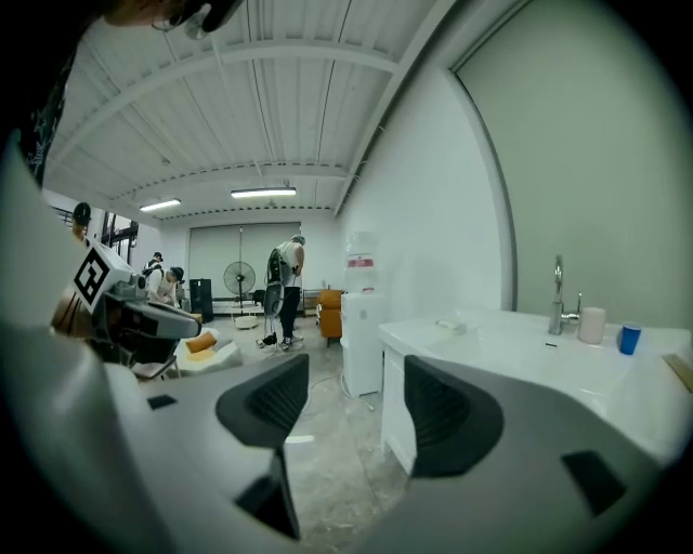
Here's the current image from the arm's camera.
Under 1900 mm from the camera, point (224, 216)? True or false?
false
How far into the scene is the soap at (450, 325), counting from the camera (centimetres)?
Roughly 56.8 cm from the viewpoint.
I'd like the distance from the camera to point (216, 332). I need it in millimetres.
It's 1747 mm away.
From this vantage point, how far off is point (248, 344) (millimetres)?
Estimated at 2164 mm.
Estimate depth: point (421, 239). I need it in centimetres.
Somewhere near 114.8 cm.
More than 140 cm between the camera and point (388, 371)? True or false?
false
